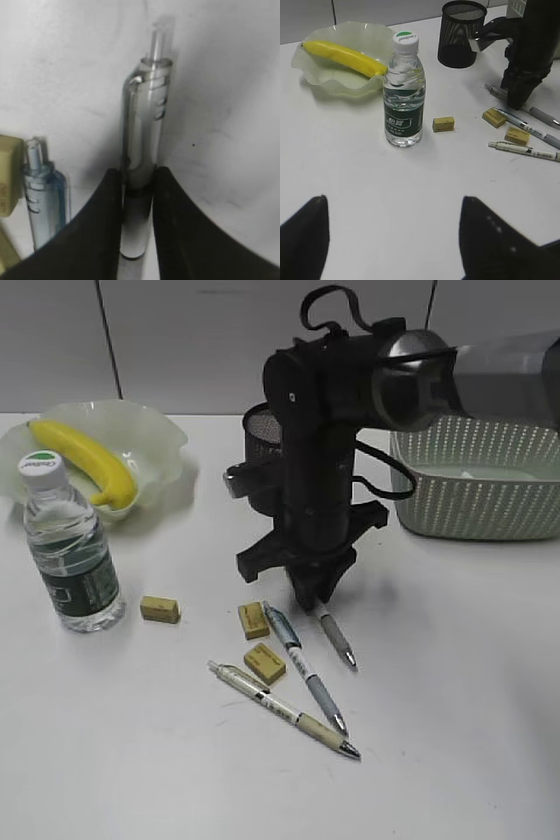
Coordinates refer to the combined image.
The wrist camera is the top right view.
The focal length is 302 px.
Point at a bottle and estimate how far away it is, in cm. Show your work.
Pixel: (404, 92)
Endpoints: (382, 89), (425, 89)
Size in pixels = 425 − 382 = 43 px
True size ≈ 5.6 cm
Depth = focal length × true size ÷ size in pixels = 302 × 5.6 ÷ 43 = 39.3 cm
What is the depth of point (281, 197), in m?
0.41
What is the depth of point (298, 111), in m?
0.53
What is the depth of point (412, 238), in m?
0.37
